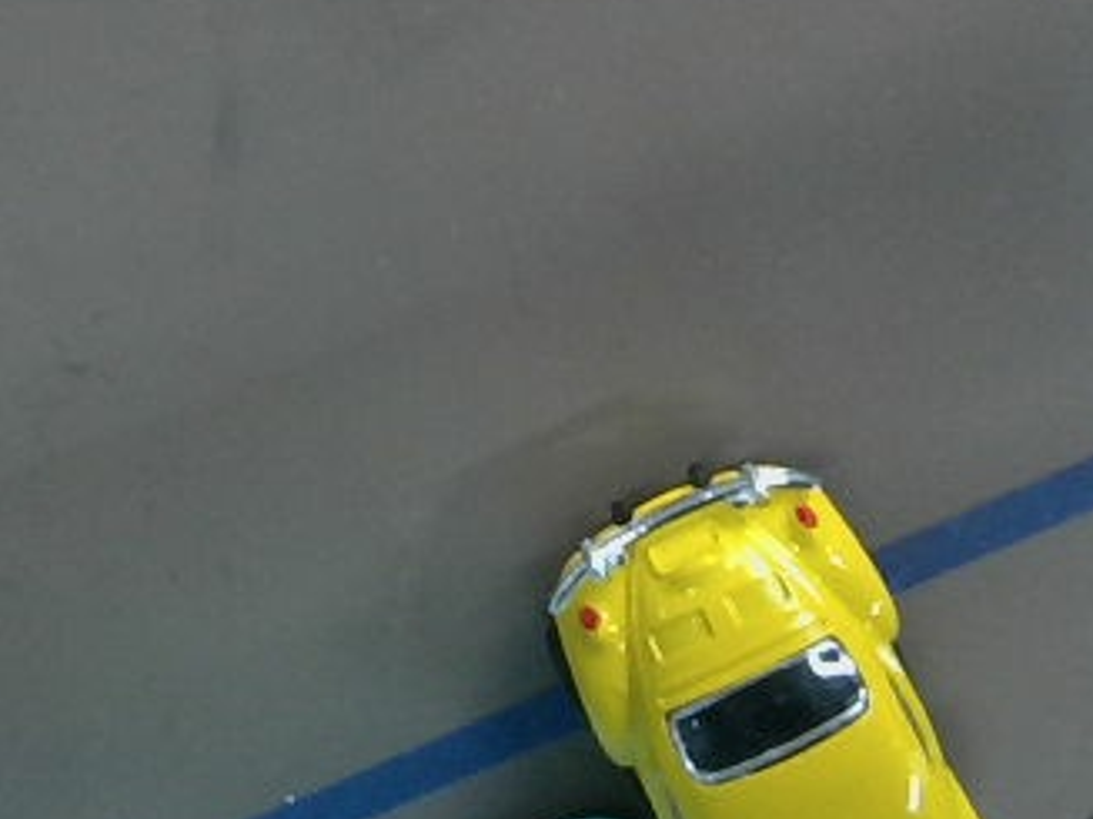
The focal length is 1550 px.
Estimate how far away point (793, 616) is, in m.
0.209
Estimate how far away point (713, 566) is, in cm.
21.0
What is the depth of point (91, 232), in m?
0.193
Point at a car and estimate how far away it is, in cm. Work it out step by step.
Pixel: (726, 623)
Edges: (651, 805), (908, 676)
Size in pixels = sqrt((908 - 651)**2 + (805 - 676)**2) = 288 px
Physical size ~ 4.0 cm
Distance from the camera = focal length * physical size / size in pixels = 1550 * 4.0 / 288 = 21.5 cm
